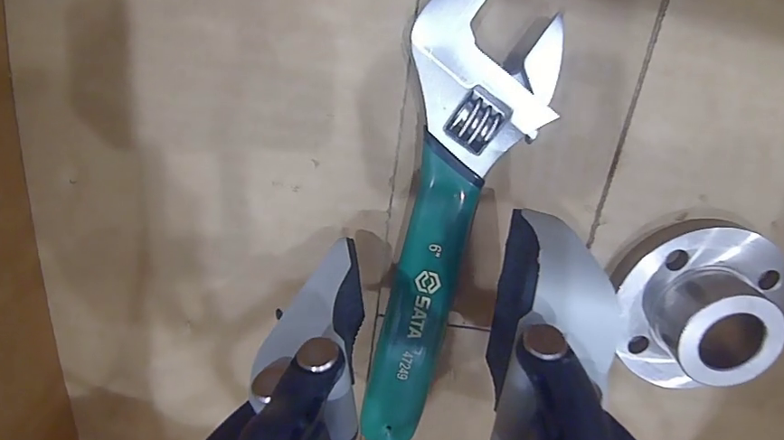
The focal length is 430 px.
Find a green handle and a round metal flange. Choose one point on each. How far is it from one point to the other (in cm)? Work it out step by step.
Green handle: pixel (441, 214), depth ≈ 12.6 cm
Round metal flange: pixel (703, 290), depth ≈ 12.2 cm
Difference in the image plane ≈ 7.9 cm
Depth difference = 12.6 - 12.2 = 0.4 cm
Distance = √(difference in the image plane² + depth difference²) = √(7.9² + 0.4²) = 7.9 cm
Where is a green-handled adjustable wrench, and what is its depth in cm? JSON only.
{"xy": [482, 105], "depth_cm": 11.4}
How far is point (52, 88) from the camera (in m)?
0.122
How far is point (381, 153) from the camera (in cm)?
12.9
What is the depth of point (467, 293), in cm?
14.5
